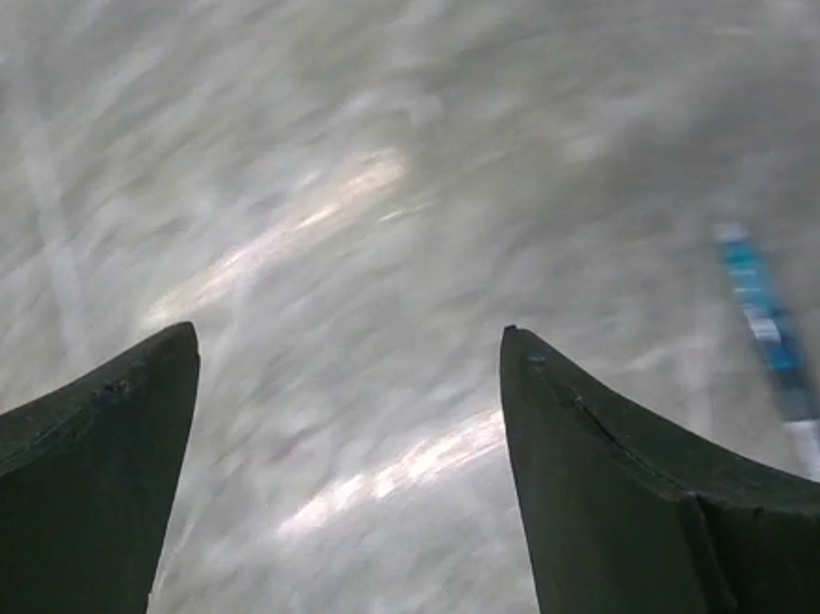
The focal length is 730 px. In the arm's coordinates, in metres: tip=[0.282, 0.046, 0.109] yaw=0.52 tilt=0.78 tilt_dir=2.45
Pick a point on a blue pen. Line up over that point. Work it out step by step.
Blue pen: pixel (768, 319)
Spot straight below the gripper: (456, 266)
Offset right in the picture ≈ 0.094 m
Offset up in the picture ≈ -0.010 m
Picture right, in the arm's axes = (cos(yaw), sin(yaw)) = (cos(0.52), sin(0.52)) = (0.868, 0.497)
Picture up, in the arm's axes = (-sin(yaw), cos(yaw)) = (-0.497, 0.868)
Move = offset right × picture right + offset up × picture up = 0.094 × (0.868, 0.497) + (-0.010) × (-0.497, 0.868) = (0.087, 0.038) m
Target = tip + move = (0.282, 0.046) + (0.087, 0.038) = (0.369, 0.084) m
Distance to move = √(0.087² + 0.038²) = 0.095 m
Lined up to begin with (within 0.02 m)? 0.095 ≥ 0.02, so no
